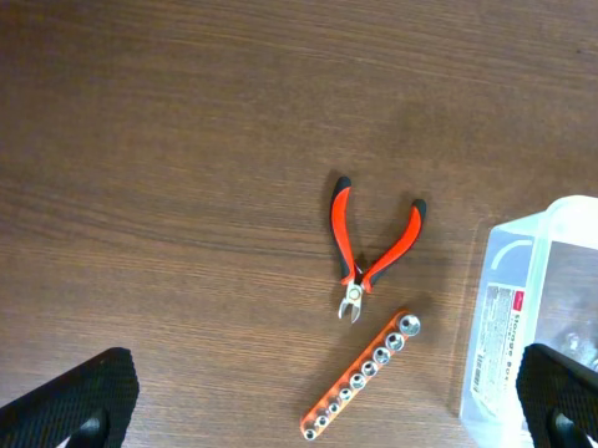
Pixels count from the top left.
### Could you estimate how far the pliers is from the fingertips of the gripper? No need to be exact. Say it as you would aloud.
Twenty-two centimetres

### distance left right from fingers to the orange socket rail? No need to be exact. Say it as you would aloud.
Five centimetres to the right

